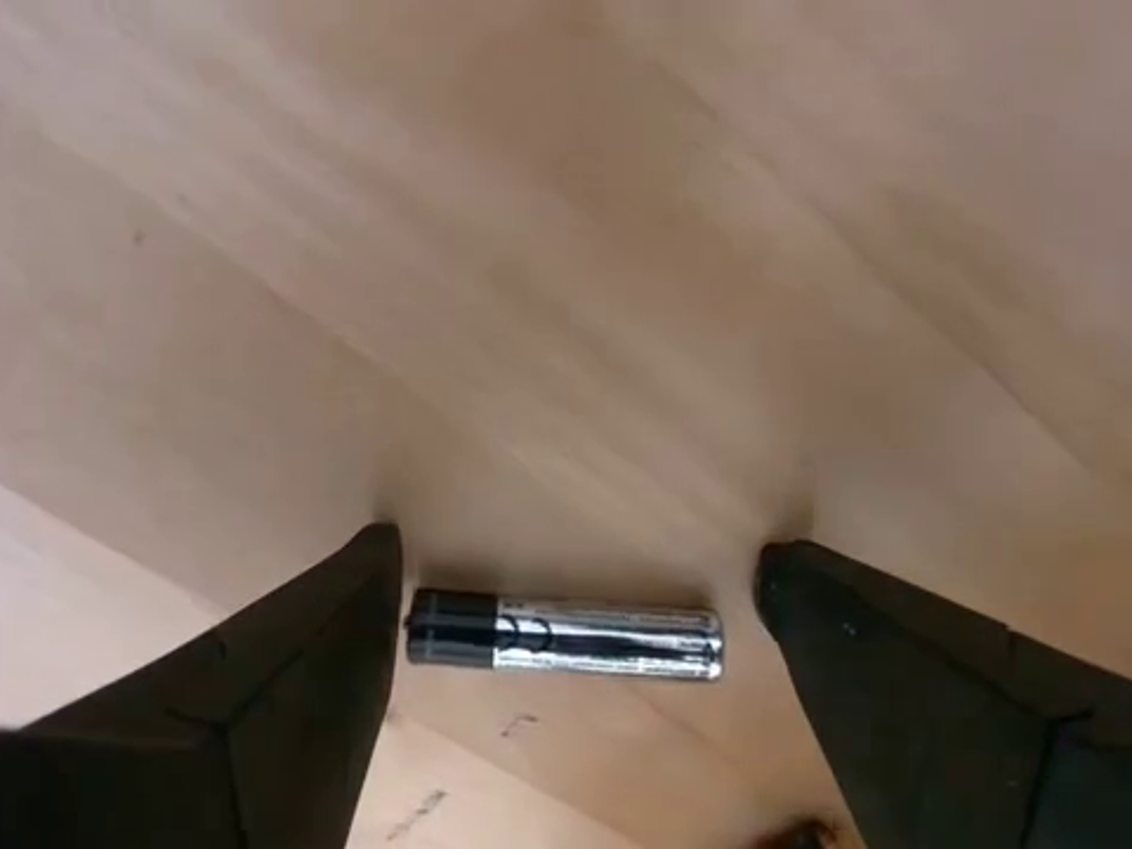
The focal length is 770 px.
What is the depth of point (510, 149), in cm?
7.7
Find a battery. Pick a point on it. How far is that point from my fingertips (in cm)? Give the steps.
Where the fingertips would meet: at (607, 565), depth ~ 11.0 cm
Battery: at (567, 637), depth ~ 10.1 cm
Ahead = object depth - fingertip depth = 10.1 - 11.0 = -0.9 cm
Right of the fingertips ~ -0.6 cm
Down from the fingertips ~ 0.8 cm
Straight-line distance = sqrt(ahead**2 + right**2 + down**2) = sqrt((-0.9)**2 + (-0.6)**2 + 0.8**2) = 1.3 cm
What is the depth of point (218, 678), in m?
0.063
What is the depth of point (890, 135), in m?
0.076
